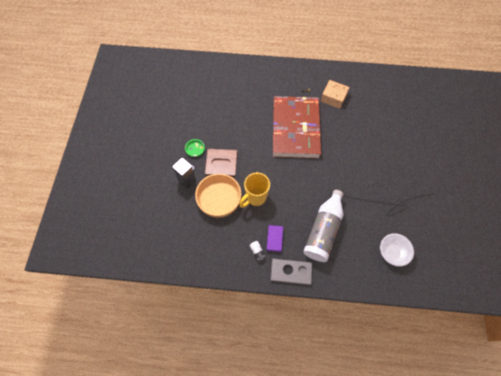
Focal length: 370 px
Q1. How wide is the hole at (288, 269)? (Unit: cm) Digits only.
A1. 3.0

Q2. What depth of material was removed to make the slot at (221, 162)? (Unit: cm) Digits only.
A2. 1.0

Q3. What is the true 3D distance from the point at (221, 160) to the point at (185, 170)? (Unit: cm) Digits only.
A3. 16.3

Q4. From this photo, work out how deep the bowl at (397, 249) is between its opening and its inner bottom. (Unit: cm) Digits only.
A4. 2.8

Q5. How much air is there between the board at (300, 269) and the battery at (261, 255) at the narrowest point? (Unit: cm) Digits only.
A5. 2.1

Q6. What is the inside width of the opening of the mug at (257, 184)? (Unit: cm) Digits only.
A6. 6.9

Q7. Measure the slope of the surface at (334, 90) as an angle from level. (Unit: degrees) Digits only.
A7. 5

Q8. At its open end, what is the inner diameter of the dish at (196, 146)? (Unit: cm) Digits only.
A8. 5.7

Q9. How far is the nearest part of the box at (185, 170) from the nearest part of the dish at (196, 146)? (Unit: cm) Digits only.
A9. 5.6

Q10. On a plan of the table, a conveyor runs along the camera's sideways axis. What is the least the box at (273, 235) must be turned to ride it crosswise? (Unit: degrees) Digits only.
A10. 6

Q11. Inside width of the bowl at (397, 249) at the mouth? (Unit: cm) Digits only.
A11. 8.5

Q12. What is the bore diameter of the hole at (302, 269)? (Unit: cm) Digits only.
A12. 2.4

